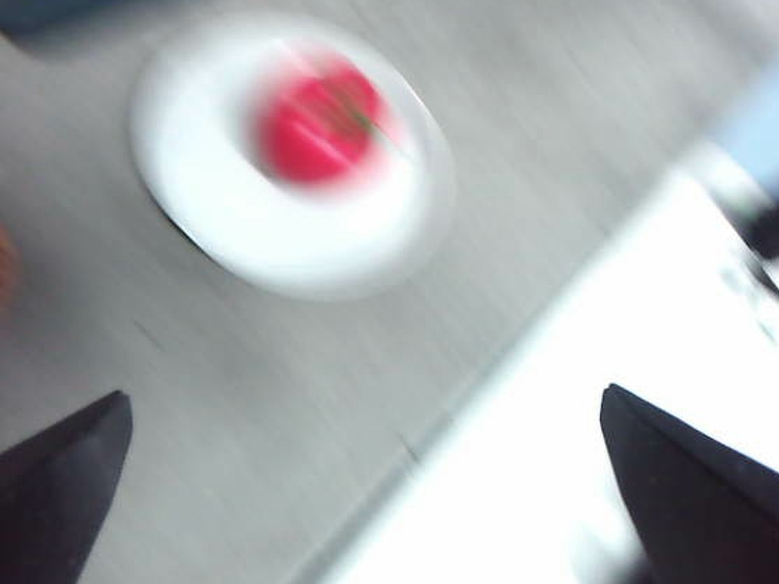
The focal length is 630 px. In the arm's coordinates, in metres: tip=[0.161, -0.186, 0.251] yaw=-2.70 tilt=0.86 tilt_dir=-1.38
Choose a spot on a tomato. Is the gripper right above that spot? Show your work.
Tomato: at (315, 126)
Going straight down, the gripper lands at: (249, 510)
Gap right in the image ≈ 0.017 m
Gap up in the image ≈ 0.201 m
Image right, in the arm's axes = (cos(yaw), sin(yaw)) = (cos(-2.70), sin(-2.70)) = (-0.904, -0.427)
Image up, in the arm's axes = (-sin(yaw), cos(yaw)) = (0.427, -0.904)
Move = gap right * image right + gap up * image up = 0.017 * (-0.904, -0.427) + 0.201 * (0.427, -0.904) = (0.070, -0.189) m
New position = tip + move = (0.161, -0.186) + (0.070, -0.189) = (0.231, -0.375) m
Length of the move = sqrt(0.070^2 + (-0.189)^2) = 0.202 m
Lined up (within 0.02 m)? 0.202 >= 0.02, so no
